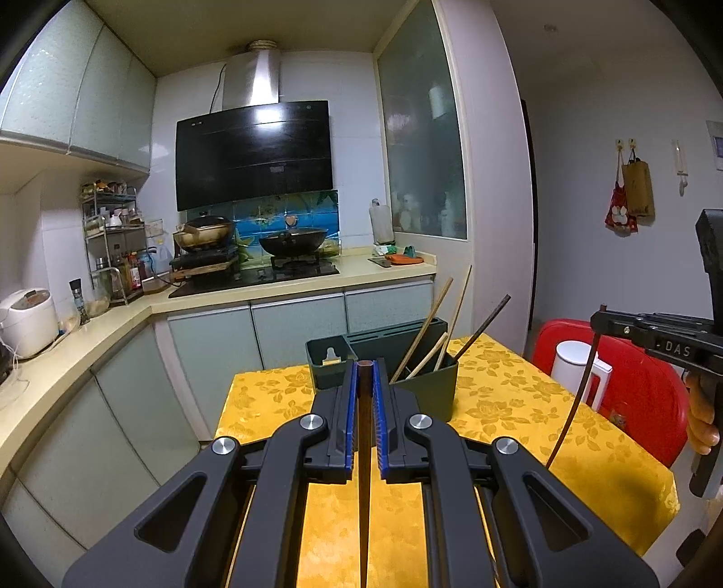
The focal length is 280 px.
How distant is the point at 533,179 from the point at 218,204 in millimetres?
2282

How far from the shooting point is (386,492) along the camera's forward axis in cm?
30.0

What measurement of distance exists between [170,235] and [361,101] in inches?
54.00

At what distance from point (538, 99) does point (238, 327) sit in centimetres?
264.9

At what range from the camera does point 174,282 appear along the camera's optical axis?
124.6 centimetres

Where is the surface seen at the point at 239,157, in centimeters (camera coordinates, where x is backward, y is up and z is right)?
(-119.3, 73.1, -61.8)

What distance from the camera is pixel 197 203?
1.199 m

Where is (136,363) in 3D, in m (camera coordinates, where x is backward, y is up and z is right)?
(-0.730, -0.221, -0.790)

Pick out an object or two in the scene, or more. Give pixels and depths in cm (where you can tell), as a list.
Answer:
- dark green utensil holder (429, 388): 38.2 cm
- dark brown chopstick (363, 497)
- yellow table (519, 407): 41.9 cm

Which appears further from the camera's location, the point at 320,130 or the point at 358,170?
the point at 358,170

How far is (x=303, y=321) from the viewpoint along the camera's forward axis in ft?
3.488

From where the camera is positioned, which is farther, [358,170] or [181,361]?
[358,170]

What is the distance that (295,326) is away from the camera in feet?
3.482

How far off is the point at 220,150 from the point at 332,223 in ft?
2.488

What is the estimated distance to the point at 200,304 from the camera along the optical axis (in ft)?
3.088

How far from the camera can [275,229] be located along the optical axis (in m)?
1.469

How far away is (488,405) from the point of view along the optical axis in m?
0.442

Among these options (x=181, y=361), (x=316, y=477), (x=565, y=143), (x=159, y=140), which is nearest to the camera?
(x=316, y=477)
